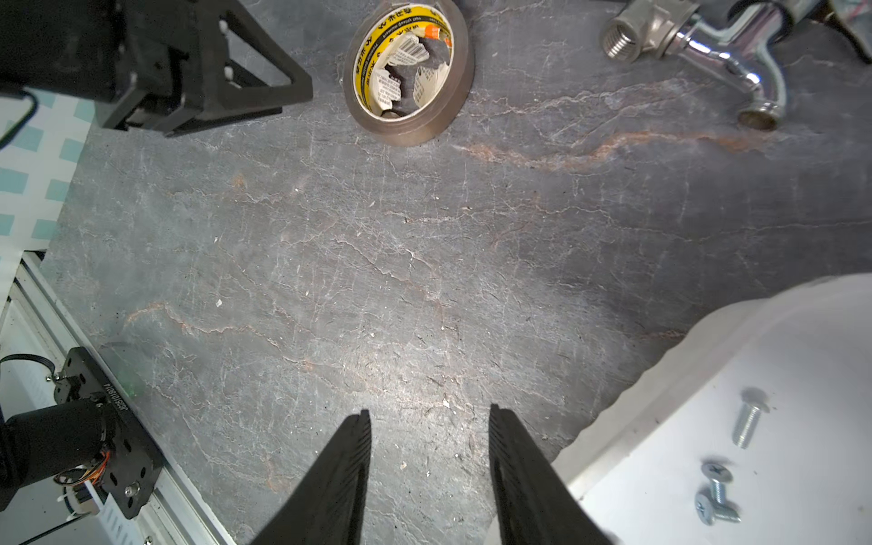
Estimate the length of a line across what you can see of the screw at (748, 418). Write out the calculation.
Real size ~ 2.3 cm
Edge pixels: (735, 444), (757, 401)
Size in the image = sqrt((757 - 735)**2 + (444 - 401)**2) = 48 px
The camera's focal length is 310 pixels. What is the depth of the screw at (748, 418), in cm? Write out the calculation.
Distance = focal length * real size / size in the image = 310 * 2.3 / 48 = 14.9 cm
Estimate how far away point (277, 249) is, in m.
0.27
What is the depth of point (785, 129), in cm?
16.0
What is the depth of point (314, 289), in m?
0.26
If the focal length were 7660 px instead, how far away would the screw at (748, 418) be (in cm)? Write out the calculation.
Distance = focal length * real size / size in the image = 7660 * 2.3 / 48 = 367.0 cm
